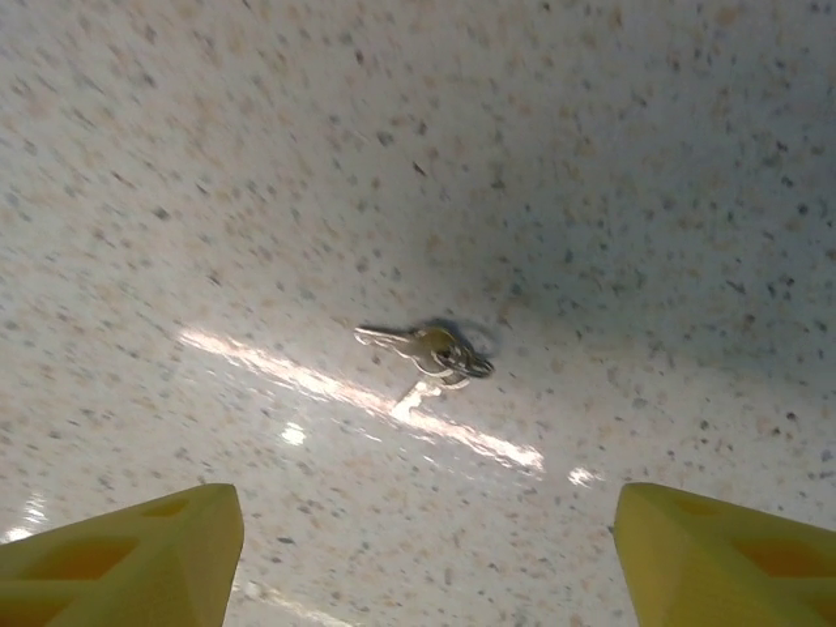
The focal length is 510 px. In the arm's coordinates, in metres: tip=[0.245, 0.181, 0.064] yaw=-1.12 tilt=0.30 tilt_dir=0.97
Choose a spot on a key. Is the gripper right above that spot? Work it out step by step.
Key: at (421, 350)
Spot straight below the gripper: (456, 401)
Offset right in the image ≈ -0.010 m
Offset up in the image ≈ 0.015 m
Image right, in the arm's axes = (cos(yaw), sin(yaw)) = (cos(-1.12), sin(-1.12)) = (0.436, -0.900)
Image up, in the arm's axes = (-sin(yaw), cos(yaw)) = (0.900, 0.436)
Move = offset right × image right + offset up × image up = -0.010 × (0.436, -0.900) + 0.015 × (0.900, 0.436) = (0.009, 0.016) m
New position = tip + move = (0.245, 0.181) + (0.009, 0.016) = (0.254, 0.197) m
Distance to move = √(0.009² + 0.016²) = 0.018 m
Lined up (within 0.02 m)? 0.018 < 0.02, so yes
